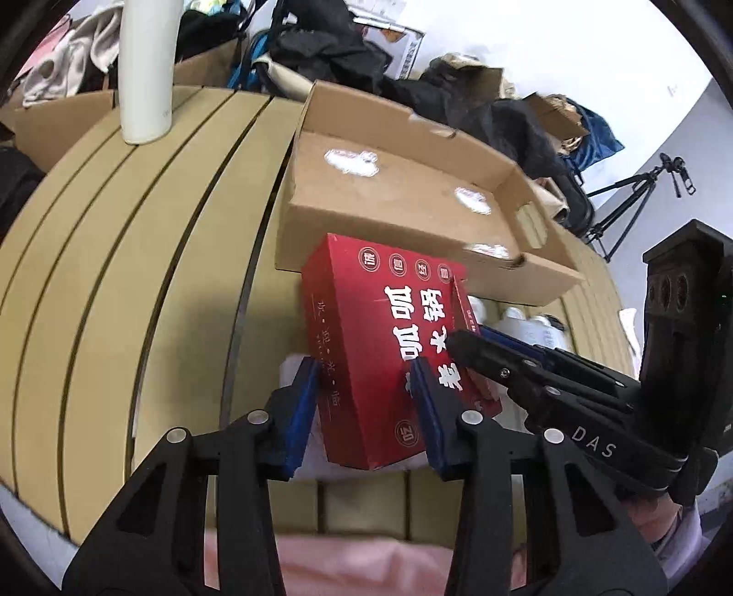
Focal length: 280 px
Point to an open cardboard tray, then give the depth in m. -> 403,183, 0.304 m
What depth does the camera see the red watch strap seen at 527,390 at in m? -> Not in frame
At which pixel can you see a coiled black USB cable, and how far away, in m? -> Not visible
